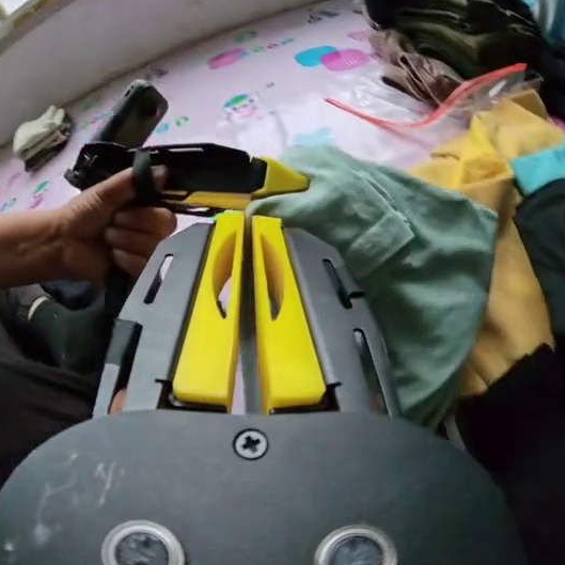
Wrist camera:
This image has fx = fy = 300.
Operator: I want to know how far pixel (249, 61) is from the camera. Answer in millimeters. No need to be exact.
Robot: 841
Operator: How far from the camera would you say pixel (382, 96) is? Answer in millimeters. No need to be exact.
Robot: 634
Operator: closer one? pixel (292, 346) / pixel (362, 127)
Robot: pixel (292, 346)
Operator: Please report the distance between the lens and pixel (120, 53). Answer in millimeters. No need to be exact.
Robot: 981
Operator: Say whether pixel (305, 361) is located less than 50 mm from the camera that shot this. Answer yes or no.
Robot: no
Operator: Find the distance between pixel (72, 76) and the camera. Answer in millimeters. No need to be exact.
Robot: 990
